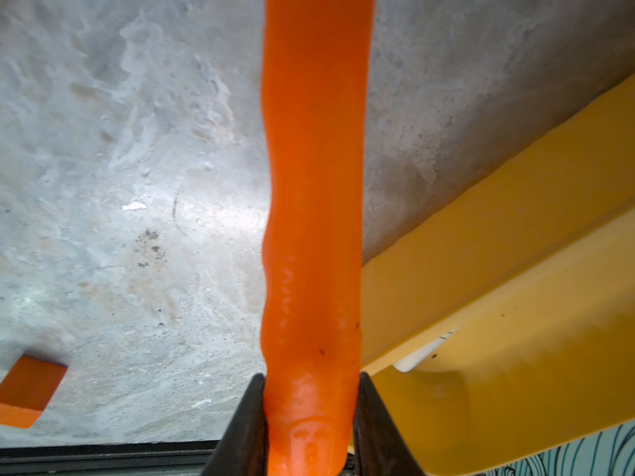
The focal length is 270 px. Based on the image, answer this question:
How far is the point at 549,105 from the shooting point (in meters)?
0.137

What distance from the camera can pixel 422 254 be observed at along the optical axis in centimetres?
13.9

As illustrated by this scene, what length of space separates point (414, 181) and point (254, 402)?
0.414 ft

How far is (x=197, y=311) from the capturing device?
0.601ft

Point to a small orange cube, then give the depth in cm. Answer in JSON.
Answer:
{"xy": [23, 392], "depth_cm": 17.2}

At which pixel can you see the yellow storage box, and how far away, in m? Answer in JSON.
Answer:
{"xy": [538, 256], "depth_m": 0.095}

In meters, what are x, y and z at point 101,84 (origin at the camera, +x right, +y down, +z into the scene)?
(-0.086, -0.057, 0.102)

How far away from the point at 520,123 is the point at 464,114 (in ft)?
0.110

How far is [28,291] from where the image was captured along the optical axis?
0.152m

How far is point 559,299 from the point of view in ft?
0.769

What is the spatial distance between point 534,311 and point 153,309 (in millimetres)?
305

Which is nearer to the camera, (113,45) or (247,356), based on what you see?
(113,45)

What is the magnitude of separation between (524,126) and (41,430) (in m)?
0.437

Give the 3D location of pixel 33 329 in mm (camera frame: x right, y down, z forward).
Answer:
(-188, 57, 170)

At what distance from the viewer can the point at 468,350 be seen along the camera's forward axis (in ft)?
0.863

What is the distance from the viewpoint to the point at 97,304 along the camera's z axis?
166mm

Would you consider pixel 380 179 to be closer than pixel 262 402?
No

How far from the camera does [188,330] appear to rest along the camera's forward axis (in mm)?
193

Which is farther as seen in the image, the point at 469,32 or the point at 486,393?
the point at 486,393
